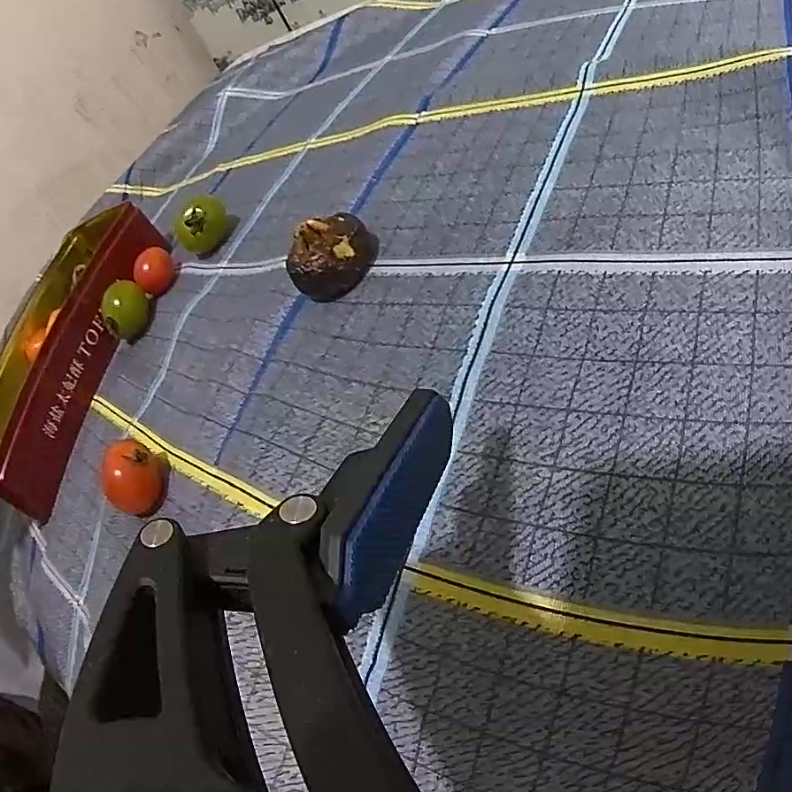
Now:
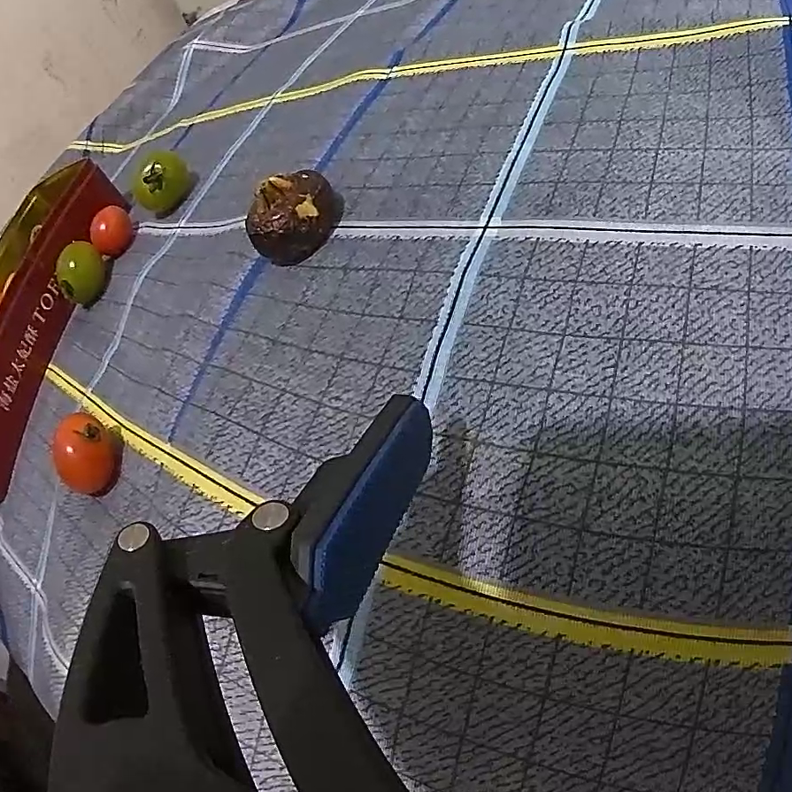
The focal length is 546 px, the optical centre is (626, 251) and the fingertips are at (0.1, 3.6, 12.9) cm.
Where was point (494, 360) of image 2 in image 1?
[518, 384]
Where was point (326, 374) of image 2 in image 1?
[364, 401]
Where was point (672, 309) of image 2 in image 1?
[683, 332]
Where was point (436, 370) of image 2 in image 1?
[465, 394]
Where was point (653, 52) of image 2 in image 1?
[666, 88]
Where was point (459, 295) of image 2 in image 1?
[487, 325]
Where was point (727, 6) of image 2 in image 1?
[736, 39]
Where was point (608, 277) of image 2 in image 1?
[624, 305]
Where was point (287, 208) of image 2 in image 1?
[325, 248]
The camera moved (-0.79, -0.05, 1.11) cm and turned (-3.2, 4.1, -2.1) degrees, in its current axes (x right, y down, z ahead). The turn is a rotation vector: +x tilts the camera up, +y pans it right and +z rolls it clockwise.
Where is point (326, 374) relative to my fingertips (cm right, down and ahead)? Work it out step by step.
Match in image 1: (364, 401)
Lens distortion: too large to triangulate
Depth ~ 14.8 cm
Right of the camera ~ -9.3 cm
Down from the camera ~ 3.8 cm
Offset = (right, down, depth) - fingertips = (-9.3, 3.8, 14.8) - (0.1, 3.6, 12.9) = (-9.4, 0.2, 1.9) cm
If I closed now, would that point be between the fingertips? no
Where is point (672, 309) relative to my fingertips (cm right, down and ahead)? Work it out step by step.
Match in image 1: (683, 332)
Lens distortion: small
With the camera's turn undone = (683, 332) rotated by (3.2, -4.1, 2.1) degrees = (641, 302)
Disparity in x = 641 - 672 = -31 px
Pixels from centre = 641 - 626 = 15 px
Depth = (focal length * move right - pixels from centre * move ahead) / disparity = (546 * (-0.79) - 15 * 1.11) / (-31) = (-431.34 - 16.65) / (-31) = -447.99 / (-31) = 14.5 cm
Right of the camera = (x - centre x) * depth / focal length = (672 - 626) * 14.5 / 546 = 1.2 cm
Down from the camera = (y - centre y) * depth / focal length = (309 - 251) * 14.5 / 546 = 1.5 cm
Offset = (right, down, depth) - fingertips = (1.2, 1.5, 14.5) - (0.1, 3.6, 12.9) = (1.1, -2.1, 1.6) cm
If I closed now, would that point be between the fingertips? no
